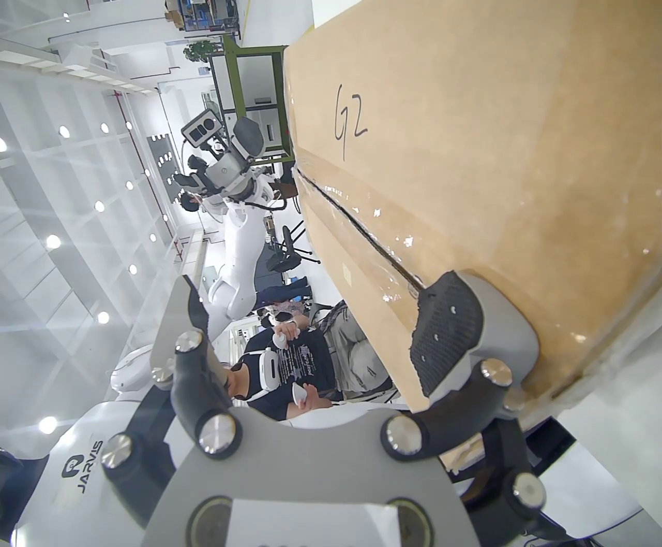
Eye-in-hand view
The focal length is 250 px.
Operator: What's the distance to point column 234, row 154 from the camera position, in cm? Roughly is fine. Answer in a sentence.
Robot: Looking through the camera, point column 234, row 154 is about 39 centimetres away.
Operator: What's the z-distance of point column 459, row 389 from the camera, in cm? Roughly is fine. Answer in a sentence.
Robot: The distance from the camera to point column 459, row 389 is 6 centimetres.
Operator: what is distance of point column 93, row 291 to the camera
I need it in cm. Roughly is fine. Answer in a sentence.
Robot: Seen from the camera, point column 93, row 291 lies at a depth of 424 centimetres.
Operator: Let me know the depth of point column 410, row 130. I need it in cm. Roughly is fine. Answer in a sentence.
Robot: Seen from the camera, point column 410, row 130 lies at a depth of 10 centimetres.
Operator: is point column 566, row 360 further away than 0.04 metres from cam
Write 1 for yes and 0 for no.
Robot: 1
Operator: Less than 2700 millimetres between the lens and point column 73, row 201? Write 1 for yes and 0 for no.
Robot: 0
